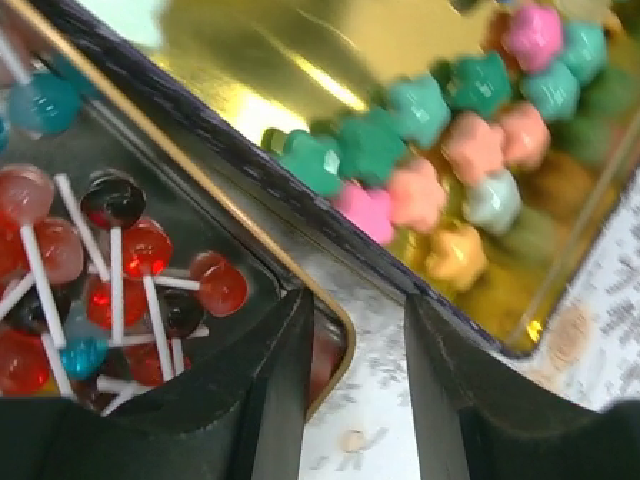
**What's the camera depth reading for the surface at x=496, y=292? Answer in millimeters. Roughly is fine. Digits only.**
190

**Estimate the distance between the camera and the surface at x=116, y=26. Answer in millimeters. Roughly is fine. Digits only.**
149

**Of the surface at x=165, y=223 and the surface at x=569, y=423, which has the smaller depth?**
surface at x=569, y=423

**please estimate depth for the surface at x=266, y=165
Answer in millimeters. Roughly is fine. Digits only.**
143

